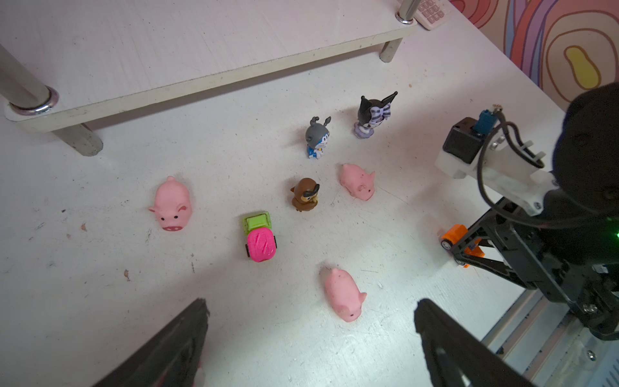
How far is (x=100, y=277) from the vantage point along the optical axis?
19.7cm

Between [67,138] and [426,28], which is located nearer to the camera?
[67,138]

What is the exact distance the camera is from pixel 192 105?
28.4 centimetres

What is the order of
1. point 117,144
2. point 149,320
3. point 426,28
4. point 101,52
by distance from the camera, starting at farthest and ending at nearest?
point 426,28 > point 117,144 > point 101,52 > point 149,320

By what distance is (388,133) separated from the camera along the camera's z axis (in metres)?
0.33

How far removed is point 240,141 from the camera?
0.28 metres

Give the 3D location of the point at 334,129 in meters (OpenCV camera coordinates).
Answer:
(0.034, -0.082, 0.316)

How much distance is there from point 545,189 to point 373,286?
16.6cm

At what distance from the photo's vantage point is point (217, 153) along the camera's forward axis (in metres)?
0.27

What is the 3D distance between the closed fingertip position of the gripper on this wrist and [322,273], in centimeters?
14.4

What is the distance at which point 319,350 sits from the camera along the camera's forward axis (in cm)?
20.6

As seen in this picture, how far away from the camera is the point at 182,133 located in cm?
26.7

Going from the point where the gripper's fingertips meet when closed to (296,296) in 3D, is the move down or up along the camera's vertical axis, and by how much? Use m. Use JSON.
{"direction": "down", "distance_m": 0.051}

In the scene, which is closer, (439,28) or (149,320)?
(149,320)

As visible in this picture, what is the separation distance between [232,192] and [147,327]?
5.38 inches

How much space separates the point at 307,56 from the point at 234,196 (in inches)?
7.41

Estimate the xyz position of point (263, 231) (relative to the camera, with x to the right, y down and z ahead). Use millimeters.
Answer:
(-45, 38, 207)

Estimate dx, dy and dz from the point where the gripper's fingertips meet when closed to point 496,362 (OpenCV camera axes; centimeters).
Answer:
(5.3, -0.4, -3.3)

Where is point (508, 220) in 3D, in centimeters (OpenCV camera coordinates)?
(16.6, 2.5, 18.2)

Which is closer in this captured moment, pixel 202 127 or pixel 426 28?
pixel 202 127

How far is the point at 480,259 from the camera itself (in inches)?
9.49

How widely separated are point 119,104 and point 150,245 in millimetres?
128

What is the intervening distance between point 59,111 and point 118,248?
4.74 inches

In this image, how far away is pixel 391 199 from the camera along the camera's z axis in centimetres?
28.7

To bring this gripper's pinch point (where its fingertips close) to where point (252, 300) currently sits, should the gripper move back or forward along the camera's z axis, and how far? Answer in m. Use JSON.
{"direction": "forward", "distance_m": 0.117}

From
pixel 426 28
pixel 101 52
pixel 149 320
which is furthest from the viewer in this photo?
pixel 426 28
